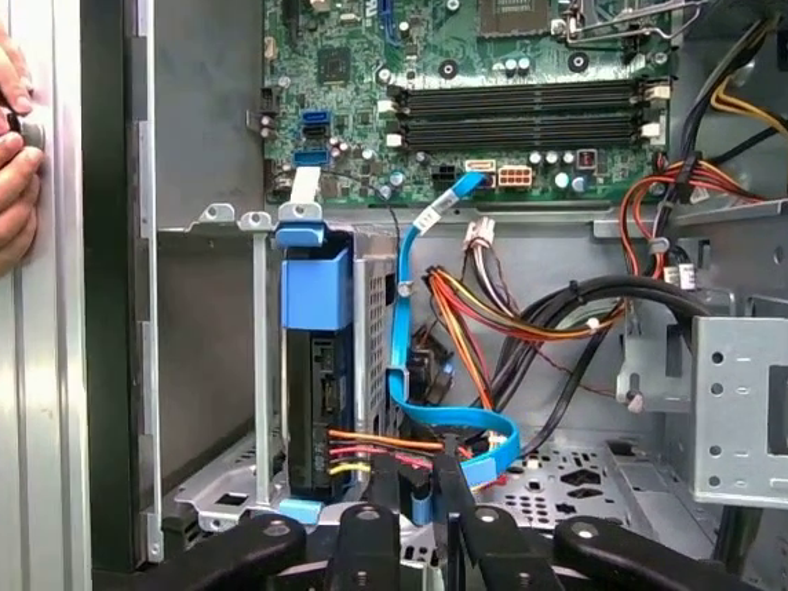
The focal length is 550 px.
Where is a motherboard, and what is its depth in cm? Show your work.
Position in the image: (426, 59)
Edge pixels: (265, 68), (671, 68)
Apparent span = 671 − 265 = 406 px
Actual span ≈ 24.3 cm
Depth = focal length × actual span ÷ apparent span = 550 × 24.3 ÷ 406 = 32.9 cm
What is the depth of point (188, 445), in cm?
26.3
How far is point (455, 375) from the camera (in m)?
0.35
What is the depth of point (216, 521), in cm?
21.6
